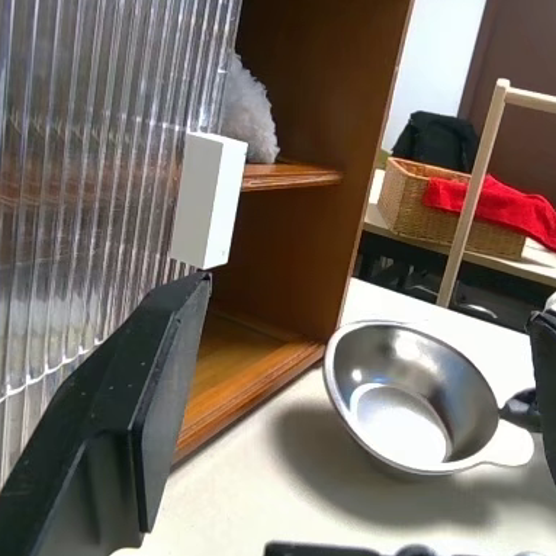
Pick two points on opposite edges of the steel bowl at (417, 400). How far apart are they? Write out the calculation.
True size ≈ 12.8 cm
Edges: (325, 383), (498, 416)
Size in the image = √((498 − 325)² + (416 − 383)²) = 176 px
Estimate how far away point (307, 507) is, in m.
0.34
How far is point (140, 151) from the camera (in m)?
0.24
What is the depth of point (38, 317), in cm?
21.2
